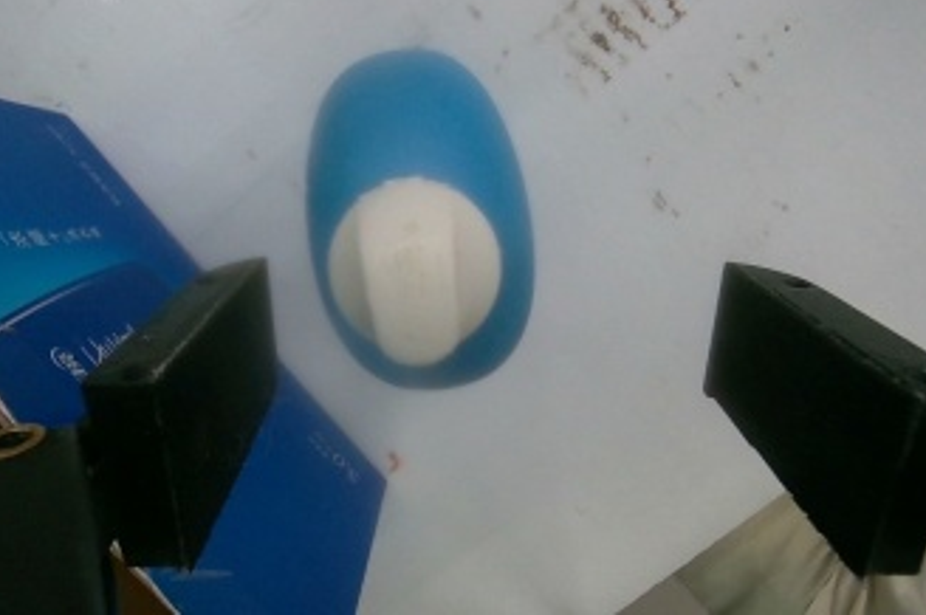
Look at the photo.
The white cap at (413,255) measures 3 centimetres across.
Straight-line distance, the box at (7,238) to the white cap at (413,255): 16 centimetres.
